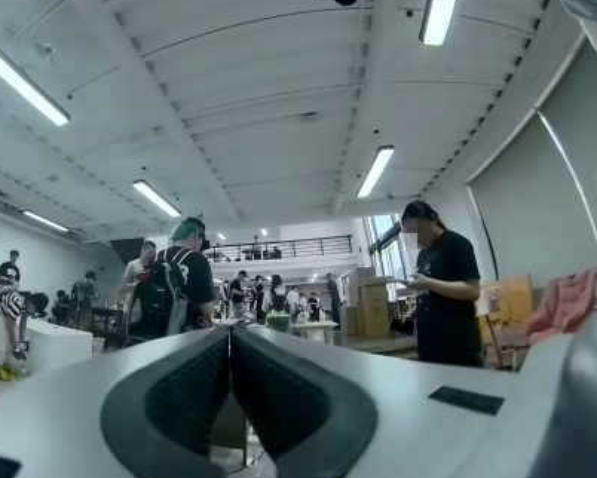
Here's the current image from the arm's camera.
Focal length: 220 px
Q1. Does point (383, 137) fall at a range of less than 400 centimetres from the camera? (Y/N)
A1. Y

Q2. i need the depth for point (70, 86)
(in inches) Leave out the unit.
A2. 41.8

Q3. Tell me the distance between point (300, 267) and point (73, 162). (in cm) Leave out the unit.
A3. 471.1

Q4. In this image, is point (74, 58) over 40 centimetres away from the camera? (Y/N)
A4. Y

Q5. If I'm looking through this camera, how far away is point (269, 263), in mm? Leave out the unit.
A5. 5066

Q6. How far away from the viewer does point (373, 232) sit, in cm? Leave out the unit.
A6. 547.0

